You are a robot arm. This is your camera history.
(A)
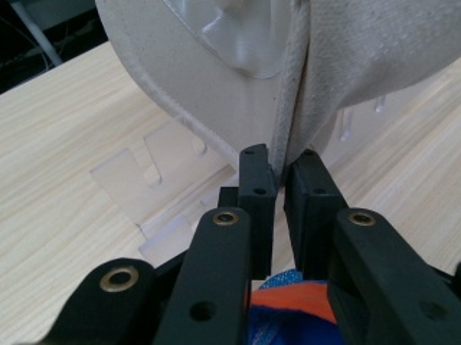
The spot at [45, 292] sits 21.7 centimetres from the camera.
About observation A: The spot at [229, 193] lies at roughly 10.1 centimetres from the camera.
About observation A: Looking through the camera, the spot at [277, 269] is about 19.6 centimetres away.
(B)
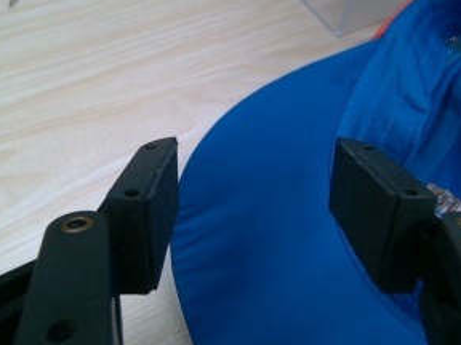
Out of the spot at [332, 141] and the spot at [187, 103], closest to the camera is the spot at [332, 141].
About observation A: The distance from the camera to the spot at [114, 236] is 23.4 centimetres.
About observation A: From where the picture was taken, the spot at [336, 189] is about 8.4 centimetres away.
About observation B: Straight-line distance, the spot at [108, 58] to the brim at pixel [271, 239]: 14.3 centimetres.
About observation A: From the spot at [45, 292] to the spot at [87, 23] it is 148.8 centimetres.
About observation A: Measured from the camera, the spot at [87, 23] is 141.3 centimetres away.
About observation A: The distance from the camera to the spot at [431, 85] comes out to 26.7 centimetres.
